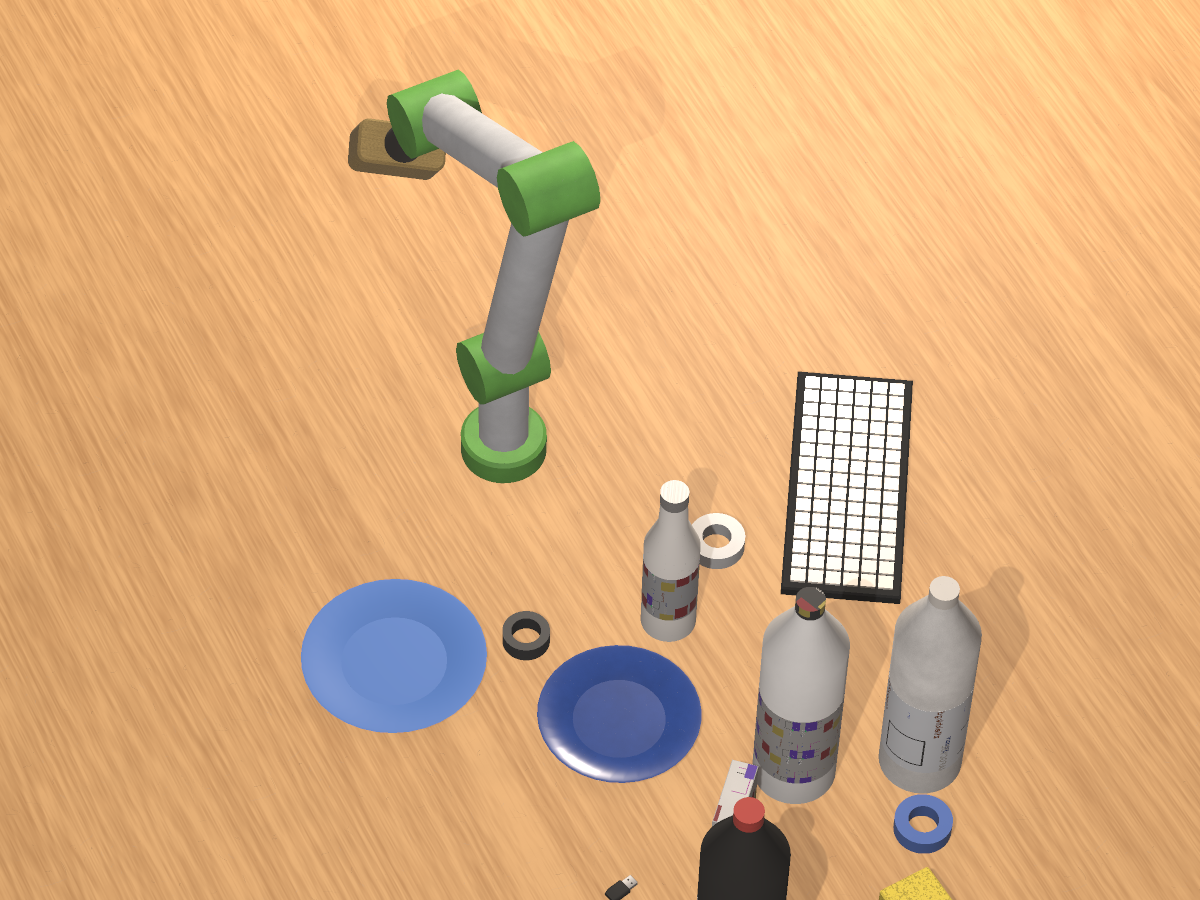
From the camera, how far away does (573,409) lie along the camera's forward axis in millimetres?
4599

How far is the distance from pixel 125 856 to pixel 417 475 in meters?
0.572

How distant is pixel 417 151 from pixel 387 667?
551mm

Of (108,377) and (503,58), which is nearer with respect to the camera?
(108,377)

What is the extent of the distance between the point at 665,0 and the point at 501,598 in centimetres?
90.6

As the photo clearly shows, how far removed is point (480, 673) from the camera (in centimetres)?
436.4

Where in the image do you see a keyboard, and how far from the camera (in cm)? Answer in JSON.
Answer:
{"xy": [848, 487], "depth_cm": 452.2}

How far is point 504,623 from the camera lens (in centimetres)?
439.9

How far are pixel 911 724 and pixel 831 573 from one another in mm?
293

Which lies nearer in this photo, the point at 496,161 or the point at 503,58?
the point at 496,161

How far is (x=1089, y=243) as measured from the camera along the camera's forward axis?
4758 millimetres

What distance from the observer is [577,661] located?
4.378m

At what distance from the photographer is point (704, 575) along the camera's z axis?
4.464m

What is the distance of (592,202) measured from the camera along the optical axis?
405.7 centimetres

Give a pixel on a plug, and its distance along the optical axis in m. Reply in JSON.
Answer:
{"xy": [621, 888], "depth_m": 4.217}

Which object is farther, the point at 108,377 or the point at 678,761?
the point at 108,377

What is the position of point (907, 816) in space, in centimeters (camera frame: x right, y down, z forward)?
(31.9, 38.1, 426.1)

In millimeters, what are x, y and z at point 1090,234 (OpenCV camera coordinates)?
(570, -250, 4766)

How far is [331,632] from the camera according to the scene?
4398mm
